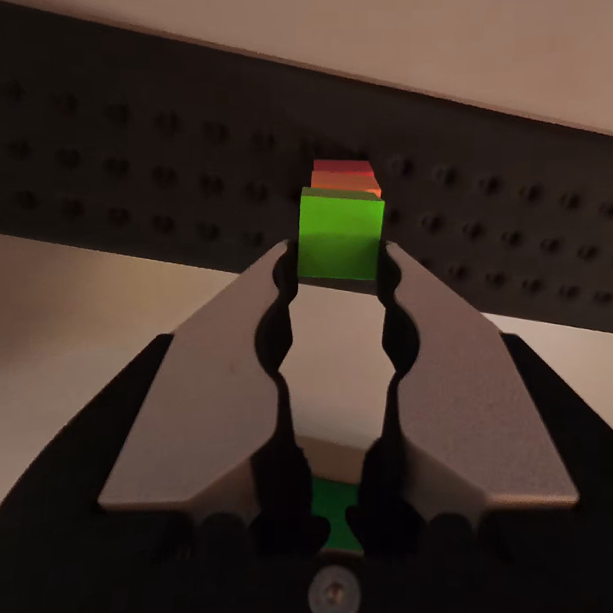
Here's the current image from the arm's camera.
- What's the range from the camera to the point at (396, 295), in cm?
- Approximately 10.6 centimeters.
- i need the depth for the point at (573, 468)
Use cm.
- Roughly 6.5 centimeters from the viewpoint.
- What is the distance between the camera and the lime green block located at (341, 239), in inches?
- About 5.2 inches.
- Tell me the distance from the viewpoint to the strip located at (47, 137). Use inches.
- 7.9 inches.
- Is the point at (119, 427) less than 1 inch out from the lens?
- No.
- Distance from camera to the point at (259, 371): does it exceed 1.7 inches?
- Yes.
